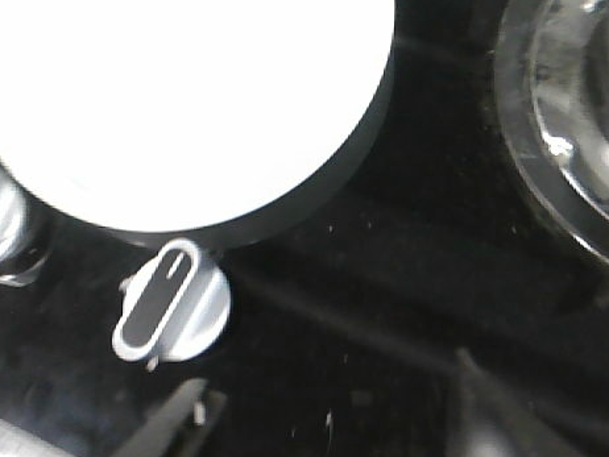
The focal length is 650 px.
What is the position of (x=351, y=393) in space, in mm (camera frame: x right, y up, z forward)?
(18, -65, 253)

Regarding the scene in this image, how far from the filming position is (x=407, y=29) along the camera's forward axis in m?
0.286

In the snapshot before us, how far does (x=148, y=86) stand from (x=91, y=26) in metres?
0.041

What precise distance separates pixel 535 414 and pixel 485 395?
0.550ft

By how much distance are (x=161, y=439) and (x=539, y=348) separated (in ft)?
0.648

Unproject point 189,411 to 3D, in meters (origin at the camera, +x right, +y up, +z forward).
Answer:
(-0.016, -0.026, 0.092)

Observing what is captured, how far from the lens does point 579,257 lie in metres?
0.253

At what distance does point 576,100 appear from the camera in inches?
10.27

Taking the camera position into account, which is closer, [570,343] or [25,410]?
[570,343]

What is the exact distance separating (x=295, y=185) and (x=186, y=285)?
58mm

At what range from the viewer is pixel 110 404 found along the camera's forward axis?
0.265 m

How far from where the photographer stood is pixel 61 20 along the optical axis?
30.3 cm

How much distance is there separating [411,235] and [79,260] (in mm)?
141

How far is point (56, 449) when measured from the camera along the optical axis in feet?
0.872

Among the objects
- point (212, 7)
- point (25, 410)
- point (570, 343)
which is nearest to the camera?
point (570, 343)

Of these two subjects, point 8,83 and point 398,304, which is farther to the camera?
point 8,83

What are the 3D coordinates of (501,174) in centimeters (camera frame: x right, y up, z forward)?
(8.1, 2.2, 26.5)

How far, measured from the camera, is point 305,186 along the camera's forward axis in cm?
27.6

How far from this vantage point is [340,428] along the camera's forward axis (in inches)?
9.86

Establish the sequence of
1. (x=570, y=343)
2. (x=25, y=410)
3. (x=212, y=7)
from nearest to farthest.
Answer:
1. (x=570, y=343)
2. (x=25, y=410)
3. (x=212, y=7)

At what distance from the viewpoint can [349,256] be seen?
0.266m

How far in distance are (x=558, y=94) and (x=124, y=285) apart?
195 millimetres
